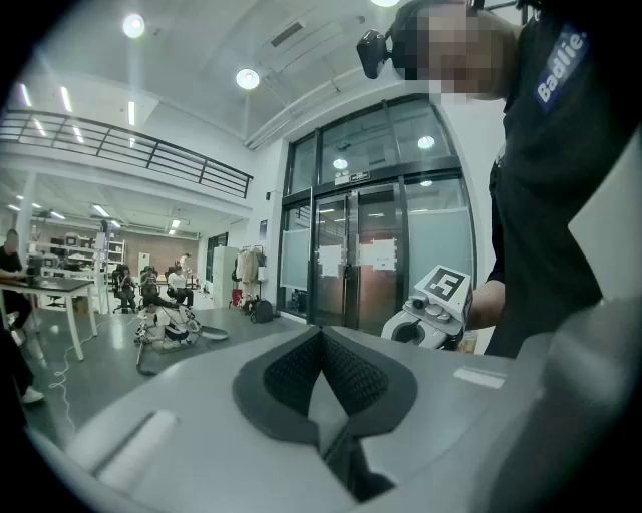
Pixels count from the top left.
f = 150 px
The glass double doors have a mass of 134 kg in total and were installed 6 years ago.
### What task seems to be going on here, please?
Handling or testing hand-held grippers

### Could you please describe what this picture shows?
A fisheye view over dark gripper fingers shows a person in a dark shirt holding a device with a black-and-white marker, in a large workshop with glass doors and people seated in the background.

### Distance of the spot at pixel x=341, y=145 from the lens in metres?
Estimated at 2.96 m.

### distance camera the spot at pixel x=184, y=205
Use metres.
Maybe 2.80 m.

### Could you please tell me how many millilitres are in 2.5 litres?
There are 2,500 millilitres in 2.5 litres.

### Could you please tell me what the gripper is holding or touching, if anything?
Nothing that can be seen

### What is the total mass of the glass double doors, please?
134 kg

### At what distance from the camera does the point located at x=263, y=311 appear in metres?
2.82 m.

